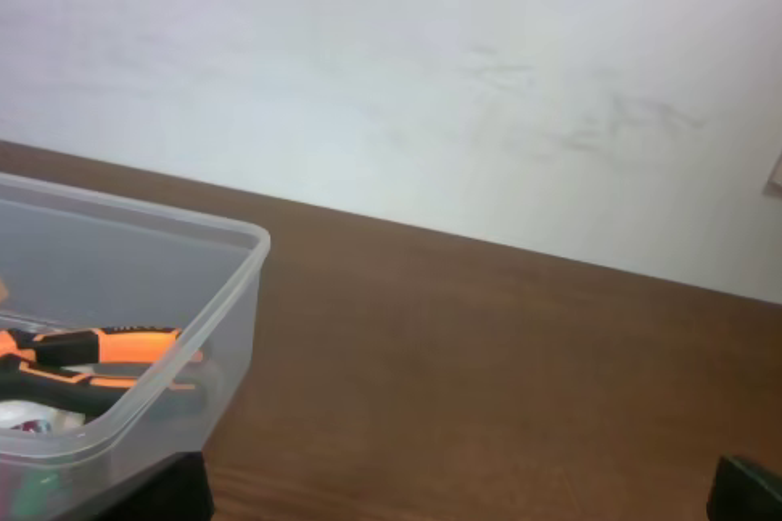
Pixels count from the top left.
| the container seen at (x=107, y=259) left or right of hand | Left |
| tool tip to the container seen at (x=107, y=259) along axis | 23.4 centimetres |
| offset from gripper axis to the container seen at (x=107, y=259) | 22.2 centimetres to the left; 4.9 centimetres down |
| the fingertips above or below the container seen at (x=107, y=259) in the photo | Below |
